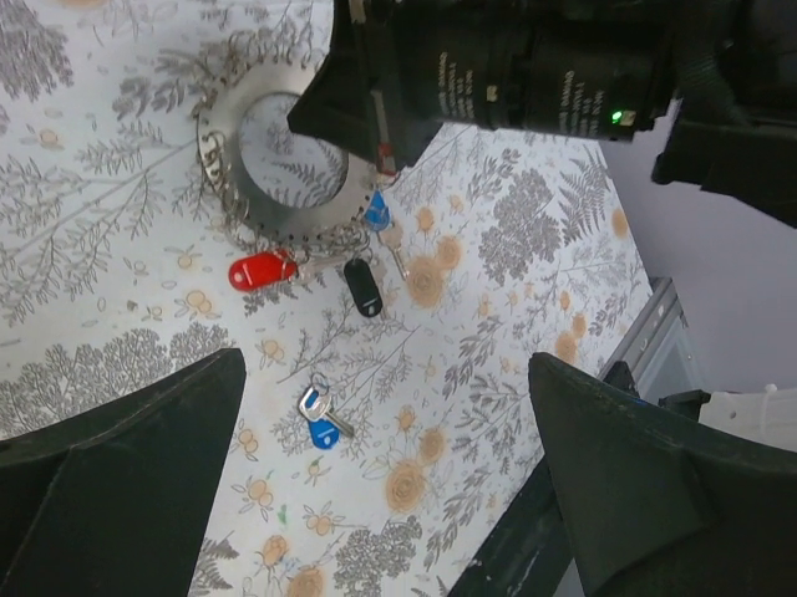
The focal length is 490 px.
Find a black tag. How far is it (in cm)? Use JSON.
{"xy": [358, 274], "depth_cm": 38.2}
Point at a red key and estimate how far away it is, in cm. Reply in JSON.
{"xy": [267, 268], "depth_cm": 33.5}
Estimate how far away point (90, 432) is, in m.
0.08
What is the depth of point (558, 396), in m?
0.12
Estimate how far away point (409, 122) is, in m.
0.24
